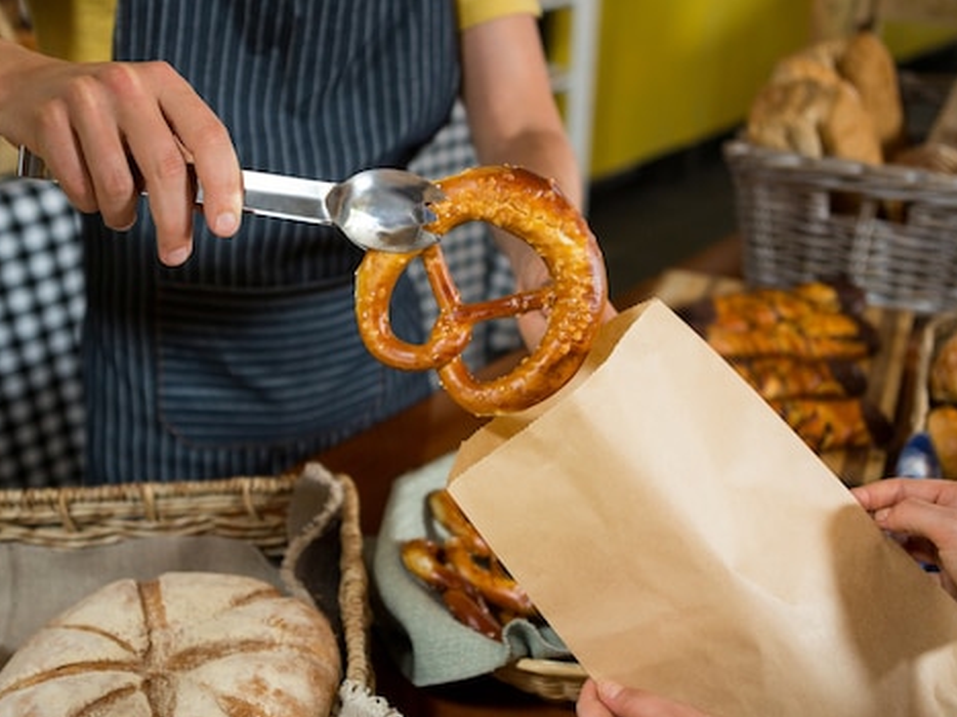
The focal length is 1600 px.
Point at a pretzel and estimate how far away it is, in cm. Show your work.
Position in the image: (460, 318)
Edges: (404, 369), (580, 216)
Apparent size = sqrt((580 - 404)**2 + (369 - 216)**2) = 233 px
Physical size ~ 13.2 cm
Depth = focal length * physical size / apparent size = 1600 * 13.2 / 233 = 90.6 cm
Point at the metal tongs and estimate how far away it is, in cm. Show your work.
Position in the image: (330, 201)
Edges: (19, 164), (433, 218)
Apparent size = sqrt((433 - 19)**2 + (218 - 164)**2) = 418 px
Physical size ~ 22.5 cm
Depth = focal length * physical size / apparent size = 1600 * 22.5 / 418 = 86.1 cm
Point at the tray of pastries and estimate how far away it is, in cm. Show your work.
Position in the image: (808, 359)
Edges: (671, 271), (896, 423)
Apparent size = sqrt((896 - 671)**2 + (423 - 271)**2) = 272 px
Physical size ~ 23.8 cm
Depth = focal length * physical size / apparent size = 1600 * 23.8 / 272 = 140.0 cm
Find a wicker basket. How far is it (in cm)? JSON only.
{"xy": [904, 240], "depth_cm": 154.3}
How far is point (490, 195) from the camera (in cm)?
90.0
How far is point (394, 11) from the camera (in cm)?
126.6
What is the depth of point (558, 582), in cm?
89.2
